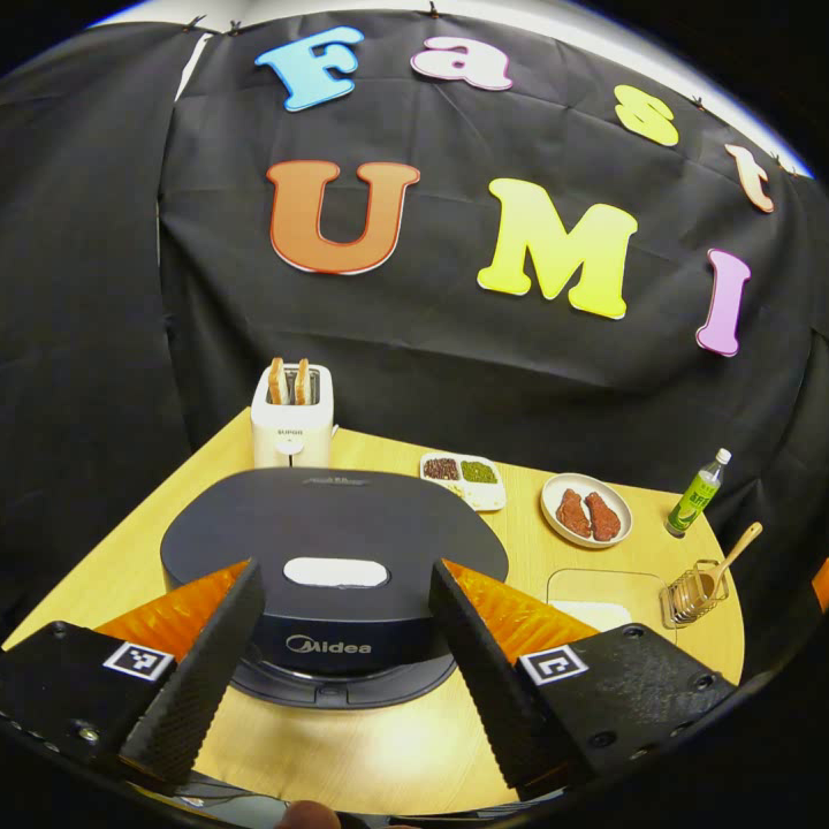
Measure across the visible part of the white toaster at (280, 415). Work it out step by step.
True size ≈ 11.1 cm
Opposite edges: (251, 416), (333, 415)
Size in the image = √((333 − 251)² + (416 − 415)²) = 82 px
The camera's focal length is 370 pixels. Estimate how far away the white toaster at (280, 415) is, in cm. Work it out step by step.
Distance = focal length × true size / size in the image = 370 × 11.1 / 82 = 50.1 cm
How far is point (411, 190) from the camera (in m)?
0.582
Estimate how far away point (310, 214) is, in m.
0.633
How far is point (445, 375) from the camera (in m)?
0.736
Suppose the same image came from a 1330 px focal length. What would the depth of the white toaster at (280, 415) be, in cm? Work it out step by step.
Distance = focal length × true size / size in the image = 1330 × 11.1 / 82 = 180.0 cm
